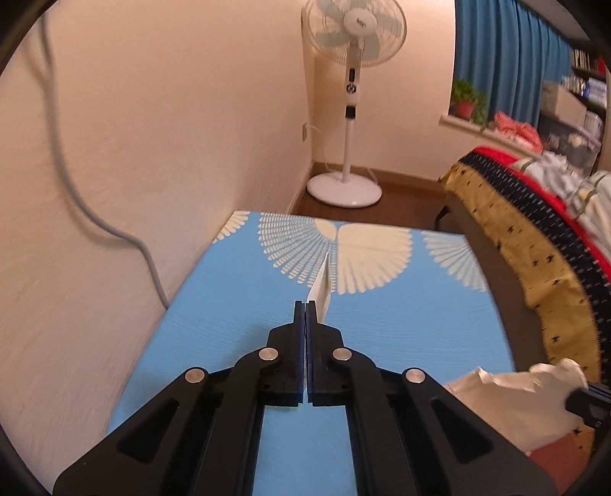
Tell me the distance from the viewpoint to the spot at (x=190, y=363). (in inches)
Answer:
8.6 inches
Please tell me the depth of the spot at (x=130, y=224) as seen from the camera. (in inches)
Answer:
7.5 inches
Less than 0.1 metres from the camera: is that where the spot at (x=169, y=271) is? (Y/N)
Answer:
N
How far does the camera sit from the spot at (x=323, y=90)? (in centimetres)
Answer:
107.6 centimetres
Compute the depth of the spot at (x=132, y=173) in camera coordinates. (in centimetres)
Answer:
17.9 centimetres
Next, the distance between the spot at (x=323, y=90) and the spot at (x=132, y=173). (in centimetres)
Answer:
122.9 centimetres
